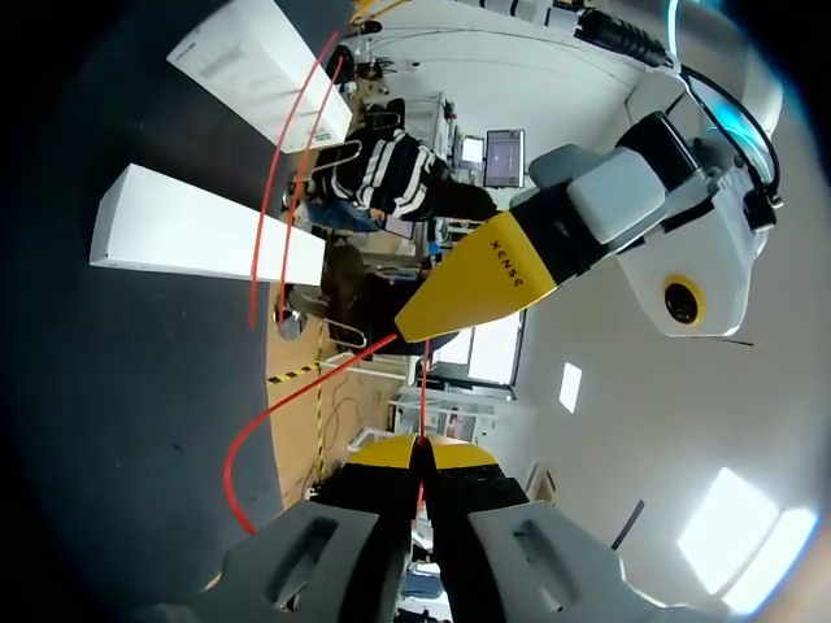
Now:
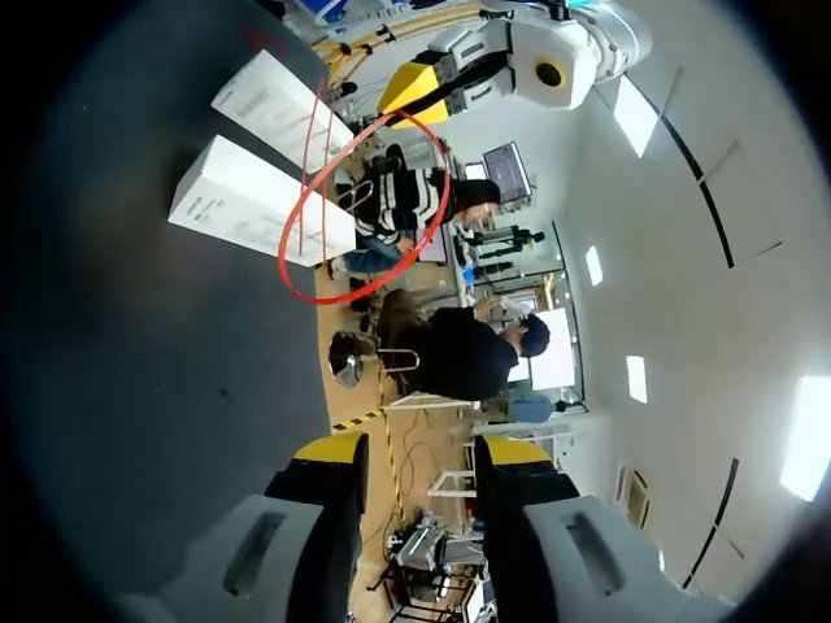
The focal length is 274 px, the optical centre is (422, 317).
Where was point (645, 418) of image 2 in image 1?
[567, 425]
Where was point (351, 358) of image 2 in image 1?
[296, 313]
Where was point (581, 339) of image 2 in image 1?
[525, 328]
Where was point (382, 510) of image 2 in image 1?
[304, 462]
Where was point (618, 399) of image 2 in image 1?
[547, 398]
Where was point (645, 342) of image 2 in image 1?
[587, 357]
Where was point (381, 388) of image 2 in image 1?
[320, 343]
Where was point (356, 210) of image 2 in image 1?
[337, 169]
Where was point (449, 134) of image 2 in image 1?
[461, 96]
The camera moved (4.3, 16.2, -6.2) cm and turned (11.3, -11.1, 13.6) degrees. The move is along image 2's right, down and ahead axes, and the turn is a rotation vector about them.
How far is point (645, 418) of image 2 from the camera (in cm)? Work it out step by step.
Same point in image 1: (567, 425)
Lens distortion: too large to triangulate
Depth ~ 233.1 cm
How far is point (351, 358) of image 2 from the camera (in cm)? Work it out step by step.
Same point in image 1: (296, 313)
Lens distortion: too large to triangulate
Depth ~ 170.3 cm
